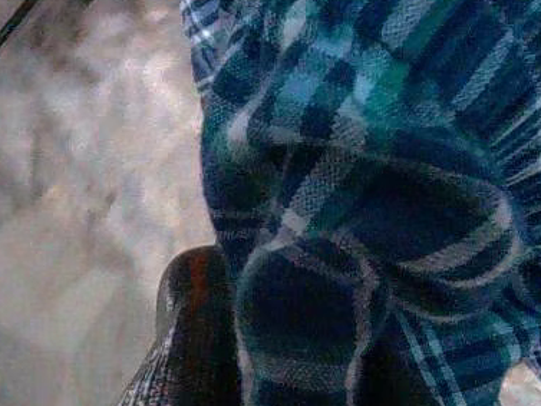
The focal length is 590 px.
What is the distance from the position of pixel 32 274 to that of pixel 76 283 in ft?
0.340

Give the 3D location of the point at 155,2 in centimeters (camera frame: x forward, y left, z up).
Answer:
(114.5, 22.3, 38.5)

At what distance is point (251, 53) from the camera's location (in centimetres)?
6.9

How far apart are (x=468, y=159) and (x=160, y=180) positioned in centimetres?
91.8

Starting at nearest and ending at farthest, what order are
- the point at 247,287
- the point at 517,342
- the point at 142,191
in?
the point at 247,287, the point at 517,342, the point at 142,191

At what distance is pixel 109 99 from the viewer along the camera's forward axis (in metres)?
1.081

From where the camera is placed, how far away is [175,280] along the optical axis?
0.080 meters

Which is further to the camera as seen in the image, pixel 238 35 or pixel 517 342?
pixel 517 342

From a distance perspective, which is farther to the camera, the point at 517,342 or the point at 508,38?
the point at 517,342

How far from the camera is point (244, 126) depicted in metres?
0.064

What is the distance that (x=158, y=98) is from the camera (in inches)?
40.79

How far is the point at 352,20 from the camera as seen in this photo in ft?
0.214

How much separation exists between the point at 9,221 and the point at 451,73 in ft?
3.621

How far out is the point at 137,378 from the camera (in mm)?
66

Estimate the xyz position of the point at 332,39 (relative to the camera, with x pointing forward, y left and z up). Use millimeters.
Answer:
(65, -6, 17)

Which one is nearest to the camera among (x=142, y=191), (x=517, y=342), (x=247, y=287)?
(x=247, y=287)

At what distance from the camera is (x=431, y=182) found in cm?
6.3

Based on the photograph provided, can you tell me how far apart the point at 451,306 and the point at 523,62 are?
0.099 feet

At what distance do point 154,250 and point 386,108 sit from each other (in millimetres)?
871

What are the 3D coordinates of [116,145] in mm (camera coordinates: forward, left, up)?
(1025, 272, 101)

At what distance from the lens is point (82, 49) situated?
116.9cm

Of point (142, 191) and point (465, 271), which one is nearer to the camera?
point (465, 271)

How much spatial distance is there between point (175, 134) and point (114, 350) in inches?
14.63
